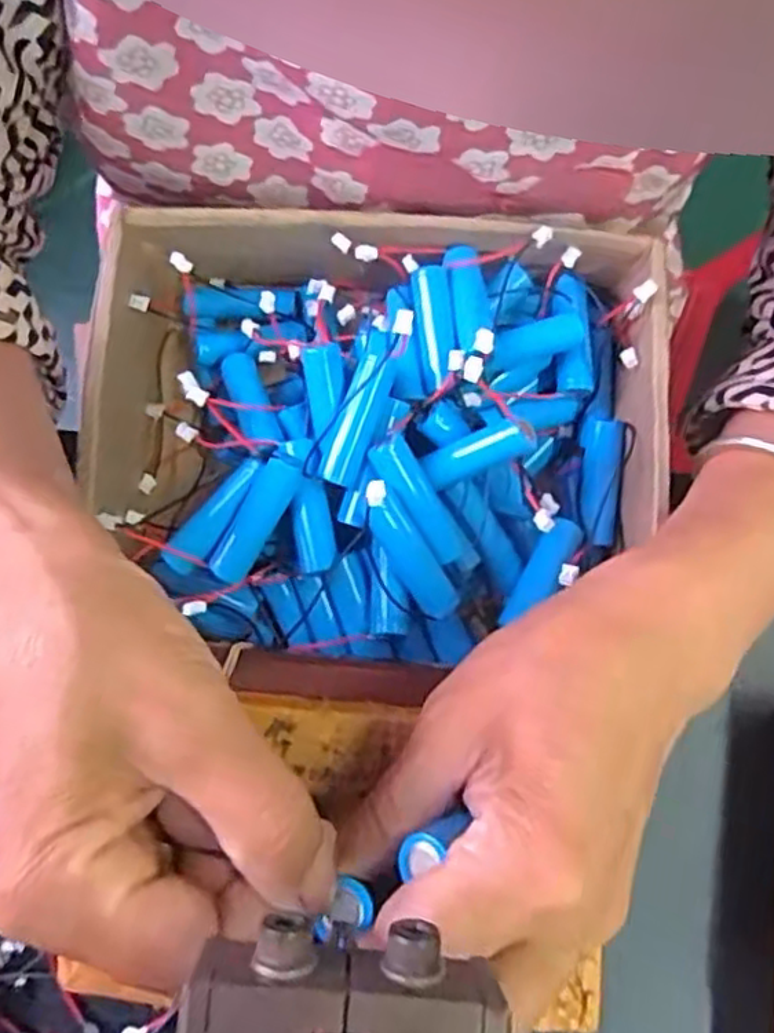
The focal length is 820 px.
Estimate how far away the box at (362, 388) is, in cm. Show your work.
Edges: (79, 439), (663, 435)
Physical size ≈ 22.6 cm
Apparent size = sqrt((663 - 79)^2 + (439 - 435)^2) = 584 px
Depth = focal length * physical size / apparent size = 820 * 22.6 / 584 = 31.7 cm
